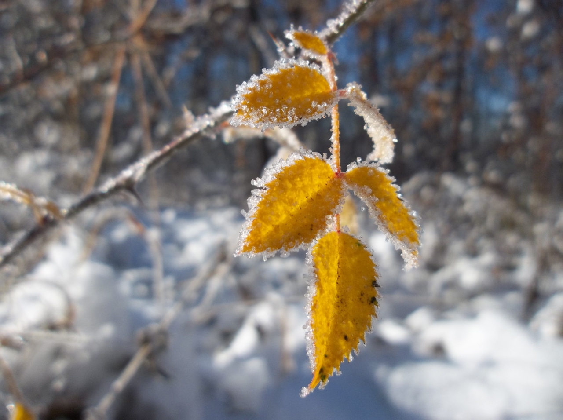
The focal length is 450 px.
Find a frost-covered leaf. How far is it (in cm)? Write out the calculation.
Pixel: (339, 303)
Edges: (323, 386), (351, 235)
Apparent size = sqrt((351 - 323)^2 + (386 - 235)^2) = 154 px
Physical size: about 2.9 cm
Depth = focal length * physical size / apparent size = 450 * 2.9 / 154 = 8.5 cm
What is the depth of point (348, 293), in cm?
8.5
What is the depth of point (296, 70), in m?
0.096
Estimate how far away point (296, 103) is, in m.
0.093
